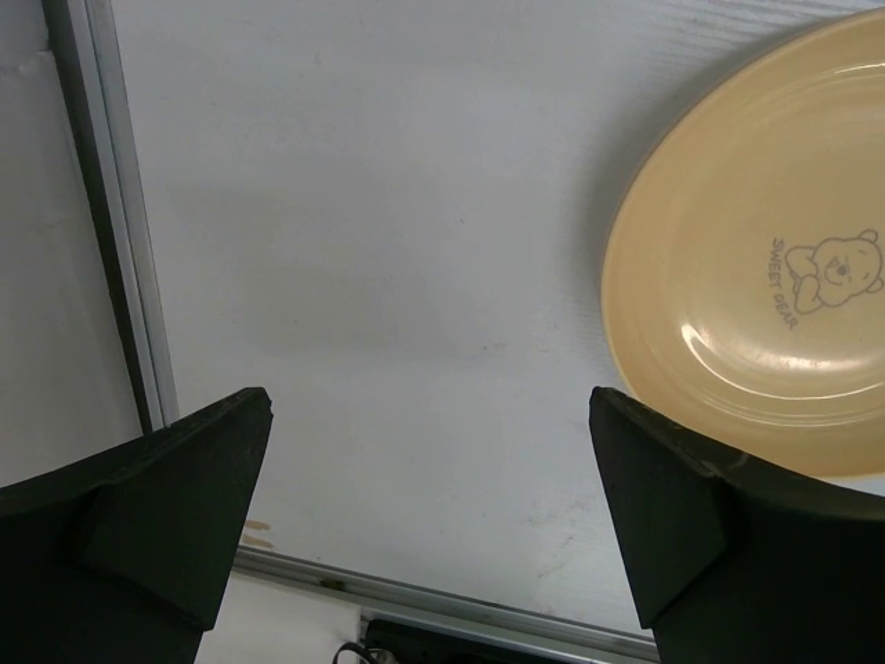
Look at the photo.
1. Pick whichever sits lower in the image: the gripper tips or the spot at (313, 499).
In the image, the spot at (313, 499) appears lower than the gripper tips.
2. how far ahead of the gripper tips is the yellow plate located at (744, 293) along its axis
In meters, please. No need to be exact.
That'd be 0.09 m.
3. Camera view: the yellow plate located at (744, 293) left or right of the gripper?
Pretty sure it's right.
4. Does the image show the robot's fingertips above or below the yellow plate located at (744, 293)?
The robot's fingertips appear below the yellow plate located at (744, 293) in the image.
